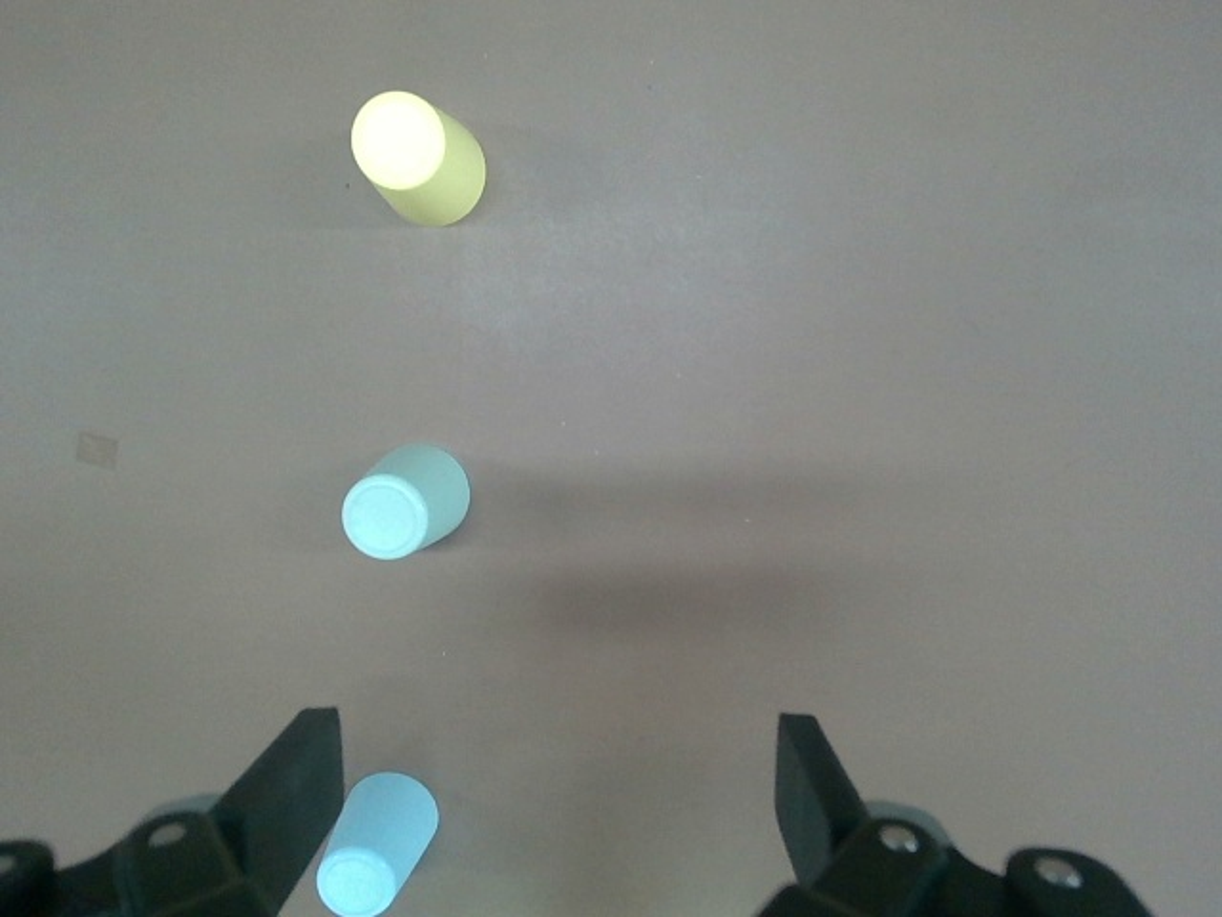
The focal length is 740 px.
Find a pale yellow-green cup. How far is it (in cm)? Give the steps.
Location: (422, 161)
Endpoints: (365, 104), (470, 209)
Size in the image = √((470 − 365)² + (209 − 104)²) = 148 px
True size ≈ 9.5 cm
Depth = focal length × true size / size in the image = 740 × 9.5 / 148 = 47.5 cm
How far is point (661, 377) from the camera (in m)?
0.540
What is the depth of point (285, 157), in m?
0.519
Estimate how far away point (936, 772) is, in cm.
58.5
